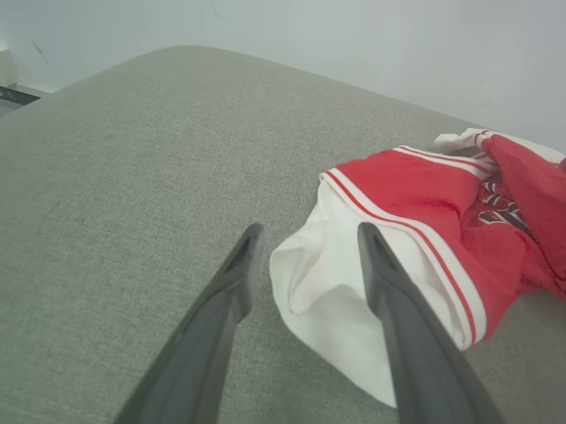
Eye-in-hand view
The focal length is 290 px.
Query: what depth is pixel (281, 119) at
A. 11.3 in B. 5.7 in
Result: A. 11.3 in
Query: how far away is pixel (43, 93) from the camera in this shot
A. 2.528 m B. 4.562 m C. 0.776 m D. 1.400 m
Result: C. 0.776 m
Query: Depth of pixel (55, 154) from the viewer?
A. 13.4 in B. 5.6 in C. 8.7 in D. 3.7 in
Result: C. 8.7 in
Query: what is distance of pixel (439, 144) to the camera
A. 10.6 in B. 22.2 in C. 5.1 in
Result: A. 10.6 in
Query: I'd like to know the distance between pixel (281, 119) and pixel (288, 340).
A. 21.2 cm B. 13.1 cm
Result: A. 21.2 cm
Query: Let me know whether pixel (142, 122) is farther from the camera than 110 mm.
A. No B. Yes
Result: B. Yes
